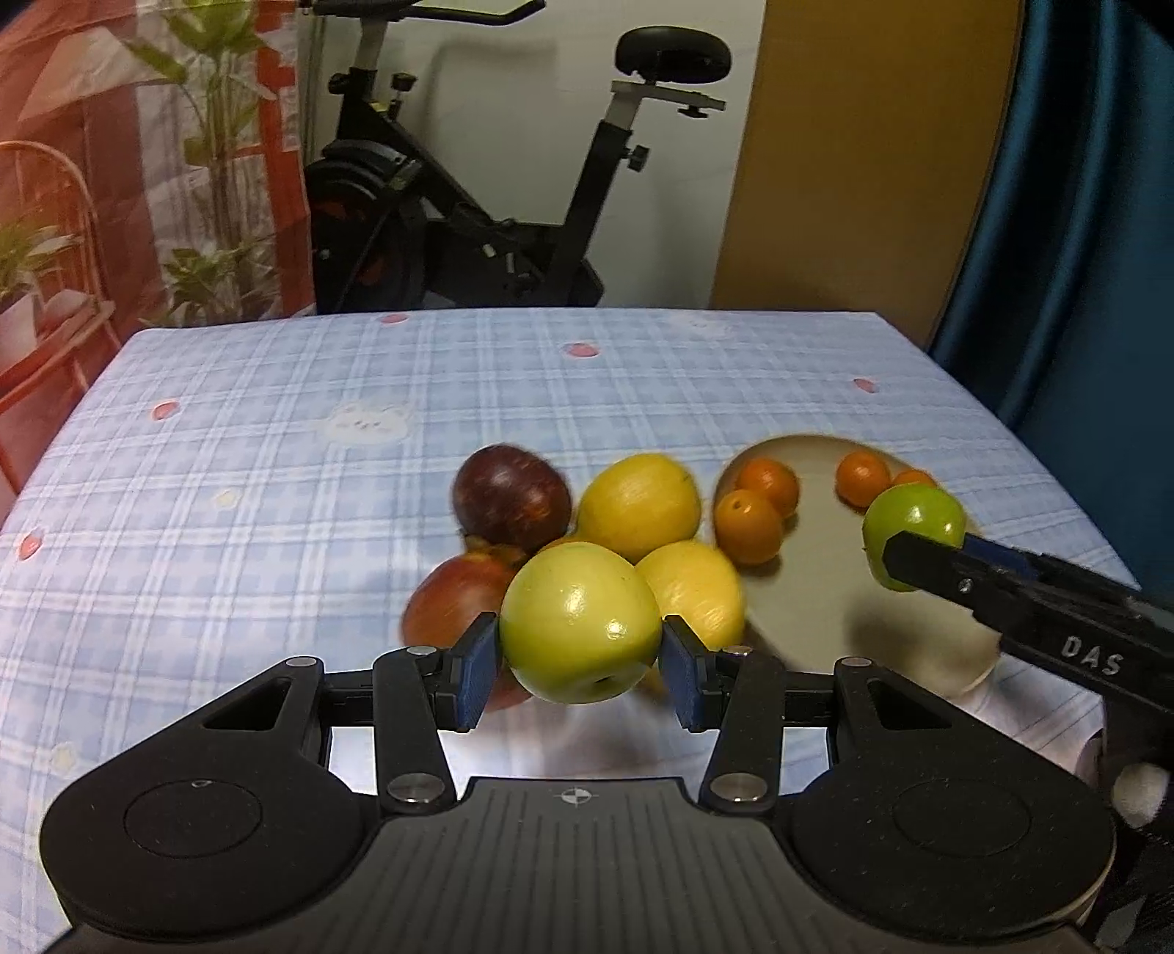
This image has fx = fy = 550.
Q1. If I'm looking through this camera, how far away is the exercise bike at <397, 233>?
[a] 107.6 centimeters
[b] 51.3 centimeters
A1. [a] 107.6 centimeters

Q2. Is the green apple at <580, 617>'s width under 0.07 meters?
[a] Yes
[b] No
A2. [a] Yes

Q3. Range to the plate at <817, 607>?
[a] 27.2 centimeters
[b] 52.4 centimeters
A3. [a] 27.2 centimeters

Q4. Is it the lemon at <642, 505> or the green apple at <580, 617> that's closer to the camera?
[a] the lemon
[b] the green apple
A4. [b] the green apple

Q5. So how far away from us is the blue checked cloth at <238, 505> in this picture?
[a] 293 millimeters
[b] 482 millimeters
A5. [a] 293 millimeters

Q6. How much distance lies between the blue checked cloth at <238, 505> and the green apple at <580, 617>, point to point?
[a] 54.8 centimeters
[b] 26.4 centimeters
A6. [b] 26.4 centimeters

